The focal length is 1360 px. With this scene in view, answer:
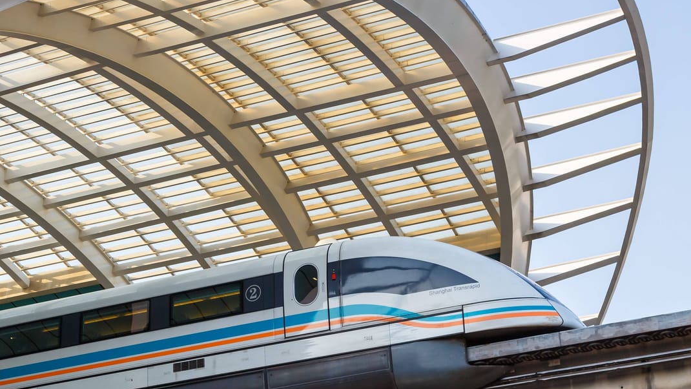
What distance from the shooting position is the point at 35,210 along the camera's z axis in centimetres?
4135

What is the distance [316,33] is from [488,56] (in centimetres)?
466

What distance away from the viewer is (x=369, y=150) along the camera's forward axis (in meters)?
40.9

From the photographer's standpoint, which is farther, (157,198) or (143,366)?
(157,198)

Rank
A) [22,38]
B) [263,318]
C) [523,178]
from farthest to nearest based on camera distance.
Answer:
1. [523,178]
2. [22,38]
3. [263,318]

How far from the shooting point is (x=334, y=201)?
141 feet

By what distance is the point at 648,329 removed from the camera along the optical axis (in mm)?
19079

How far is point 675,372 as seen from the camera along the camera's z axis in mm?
19765

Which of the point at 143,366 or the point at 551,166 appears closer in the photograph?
the point at 143,366

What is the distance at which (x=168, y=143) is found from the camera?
128 ft

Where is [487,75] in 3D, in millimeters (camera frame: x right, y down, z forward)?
(3791, -3185, 36813)

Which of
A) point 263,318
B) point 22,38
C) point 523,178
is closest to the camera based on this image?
point 263,318

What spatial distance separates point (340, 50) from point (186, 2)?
16.2 feet

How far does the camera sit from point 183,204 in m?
42.7

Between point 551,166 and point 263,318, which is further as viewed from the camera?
point 551,166

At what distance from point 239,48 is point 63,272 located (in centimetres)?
1332

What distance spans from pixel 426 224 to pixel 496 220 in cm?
272

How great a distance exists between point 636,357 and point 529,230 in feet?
77.0

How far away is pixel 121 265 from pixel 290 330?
2474cm

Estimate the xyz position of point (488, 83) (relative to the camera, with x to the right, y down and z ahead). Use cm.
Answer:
(382, -297, 3697)

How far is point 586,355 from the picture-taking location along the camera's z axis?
19823 millimetres

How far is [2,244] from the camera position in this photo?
1729 inches

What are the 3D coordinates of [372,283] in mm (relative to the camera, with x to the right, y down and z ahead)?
(413, 1357, 20773)
